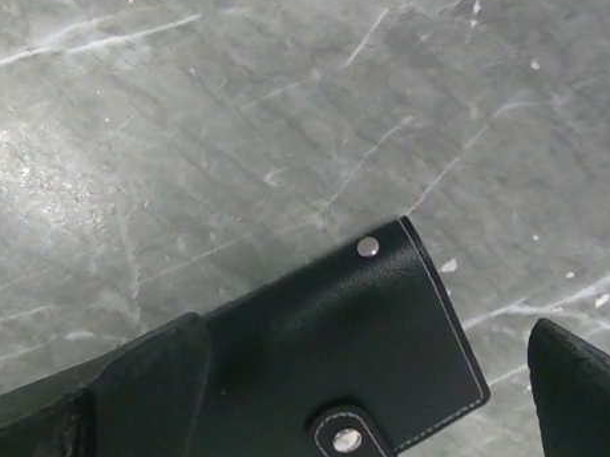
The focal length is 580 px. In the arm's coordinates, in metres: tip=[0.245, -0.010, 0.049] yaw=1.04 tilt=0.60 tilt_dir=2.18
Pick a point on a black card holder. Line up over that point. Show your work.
Black card holder: at (346, 372)
Going straight down, the gripper lands at: (342, 282)
Error right in the image ≈ 0.001 m
Error up in the image ≈ -0.031 m
Image right, in the arm's axes = (cos(yaw), sin(yaw)) = (cos(1.04), sin(1.04)) = (0.506, 0.862)
Image up, in the arm's axes = (-sin(yaw), cos(yaw)) = (-0.862, 0.506)
Move = error right × image right + error up × image up = 0.001 × (0.506, 0.862) + (-0.031) × (-0.862, 0.506) = (0.027, -0.015) m
New position = tip + move = (0.245, -0.010) + (0.027, -0.015) = (0.272, -0.025) m
Length of the move = √(0.027² + (-0.015)²) = 0.031 m
Lined up before the move (within 0.02 m)? 0.031 ≥ 0.02, so no
